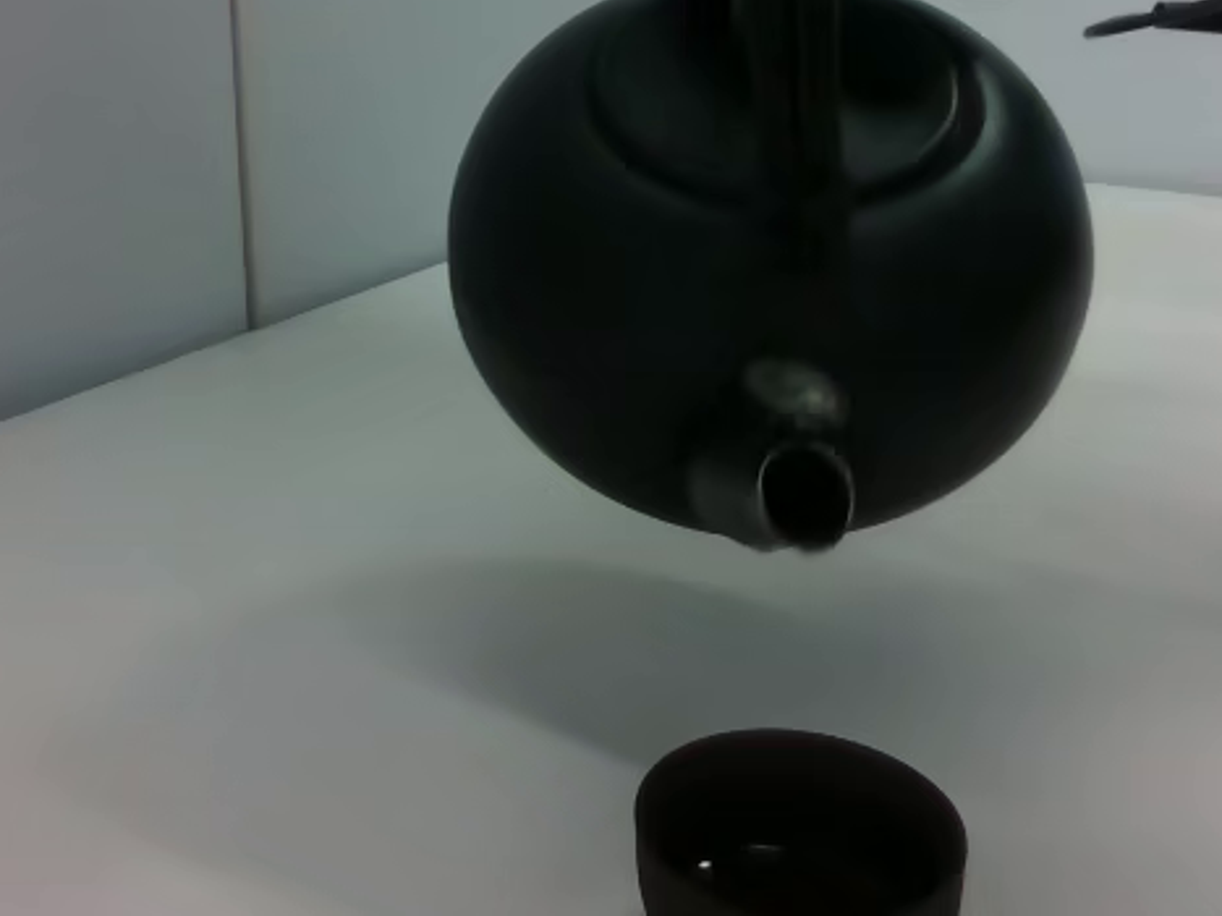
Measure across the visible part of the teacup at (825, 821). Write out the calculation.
Real size ≈ 5.4 cm
Endpoints: (634, 821), (961, 821)
Size in pixels = 961 - 634 = 327 px
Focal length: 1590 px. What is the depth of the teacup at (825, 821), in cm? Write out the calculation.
Distance = focal length · real size / size in pixels = 1590 · 5.4 / 327 = 26.3 cm
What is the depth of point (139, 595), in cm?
40.3
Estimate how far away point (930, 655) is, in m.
0.362
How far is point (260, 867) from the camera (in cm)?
29.6
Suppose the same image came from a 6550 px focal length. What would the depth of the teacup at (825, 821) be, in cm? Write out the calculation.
Distance = focal length · real size / size in pixels = 6550 · 5.4 / 327 = 108.2 cm
